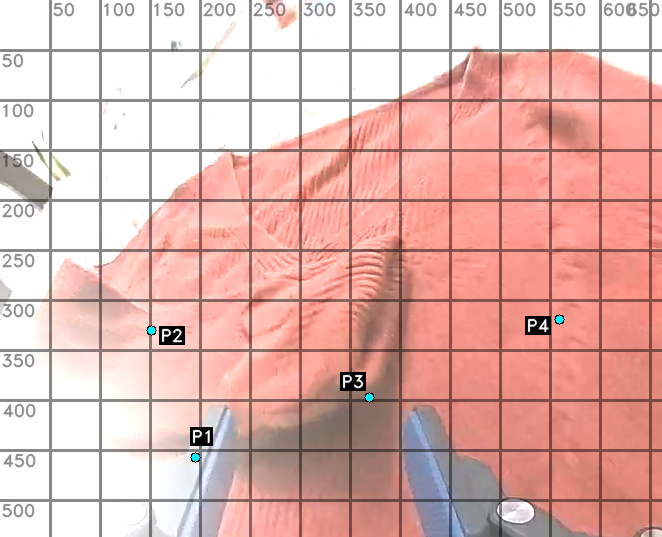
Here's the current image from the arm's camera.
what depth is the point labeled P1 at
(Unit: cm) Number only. 9.4
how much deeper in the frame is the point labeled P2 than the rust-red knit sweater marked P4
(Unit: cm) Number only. 10.5
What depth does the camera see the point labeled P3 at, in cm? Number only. 16.2
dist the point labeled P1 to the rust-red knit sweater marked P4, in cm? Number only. 11.3
